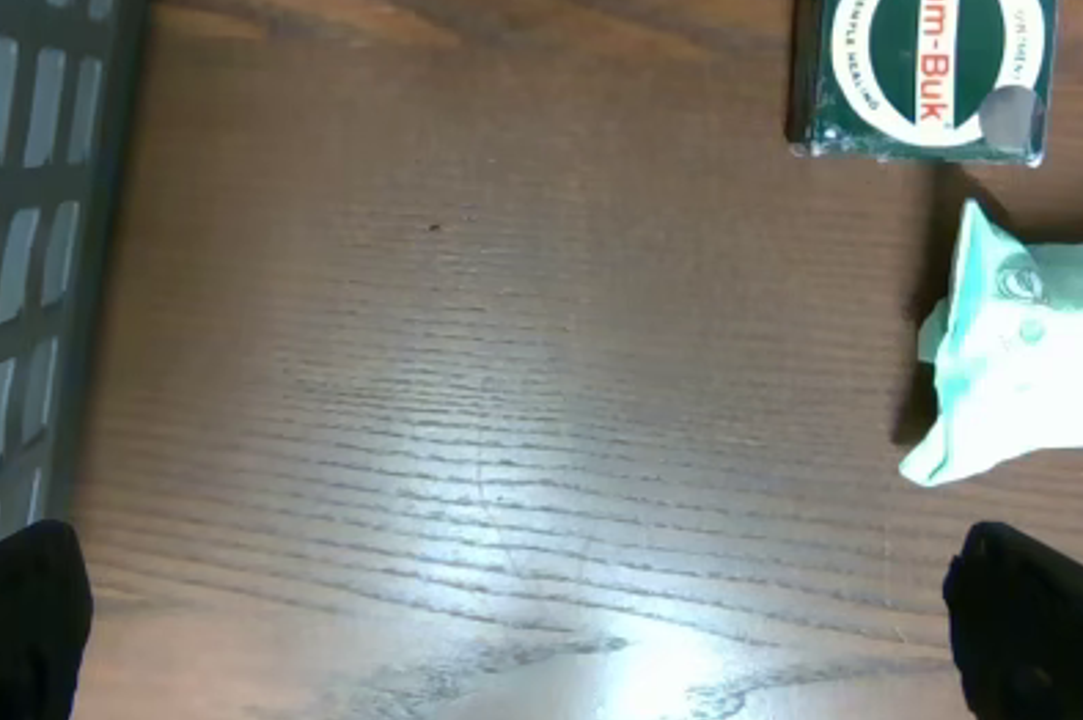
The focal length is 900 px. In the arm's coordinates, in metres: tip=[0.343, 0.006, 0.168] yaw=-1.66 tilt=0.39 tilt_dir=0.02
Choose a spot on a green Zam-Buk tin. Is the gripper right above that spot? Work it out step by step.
Green Zam-Buk tin: pixel (927, 26)
Where the gripper would land: (530, 330)
Offset right in the image ≈ 0.103 m
Offset up in the image ≈ 0.086 m
Image right, in the arm's axes = (cos(yaw), sin(yaw)) = (cos(-1.66), sin(-1.66)) = (-0.089, -0.996)
Image up, in the arm's axes = (-sin(yaw), cos(yaw)) = (0.996, -0.089)
Move = offset right * image right + offset up * image up = 0.103 * (-0.089, -0.996) + 0.086 * (0.996, -0.089) = (0.076, -0.110) m
Goal = tip + move = (0.343, 0.006) + (0.076, -0.110) = (0.419, -0.104) m
Length of the move = sqrt(0.076^2 + (-0.110)^2) = 0.134 m
Lined up (within 0.02 m)? 0.134 >= 0.02, so no
